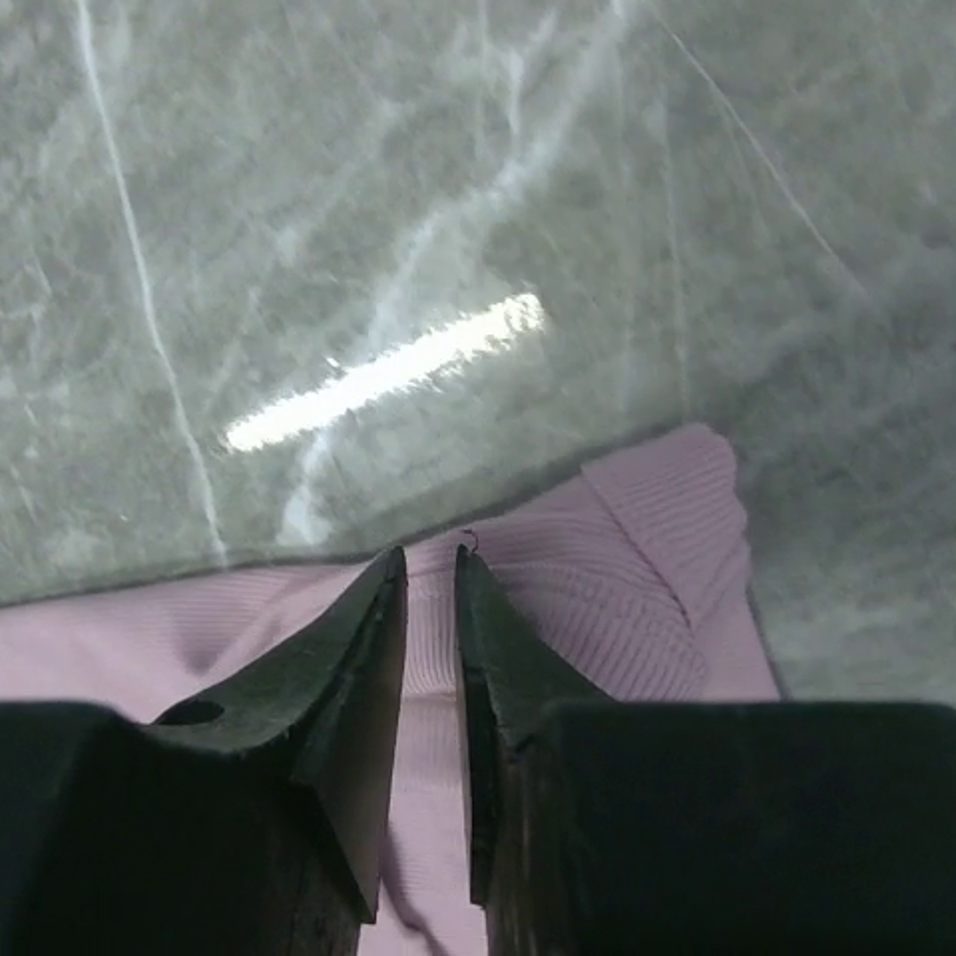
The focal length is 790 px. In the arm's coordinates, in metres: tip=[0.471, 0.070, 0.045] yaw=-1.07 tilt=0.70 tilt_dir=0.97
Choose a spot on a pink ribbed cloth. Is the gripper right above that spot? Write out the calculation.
Pink ribbed cloth: at (624, 562)
Going straight down, the gripper lands at: (471, 531)
Gap right in the image ≈ 0.034 m
Gap up in the image ≈ 0.000 m
Image right, in the arm's axes = (cos(yaw), sin(yaw)) = (cos(-1.07), sin(-1.07)) = (0.480, -0.877)
Image up, in the arm's axes = (-sin(yaw), cos(yaw)) = (0.877, 0.480)
Move = gap right · image right + gap up · image up = 0.034 · (0.480, -0.877) + 0.000 · (0.877, 0.480) = (0.016, -0.030) m
Goal = tip + move = (0.471, 0.070) + (0.016, -0.030) = (0.487, 0.040) m
Length of the move = √(0.016² + (-0.030)²) = 0.034 m
Lined up (within 0.02 m)? 0.034 ≥ 0.02, so no
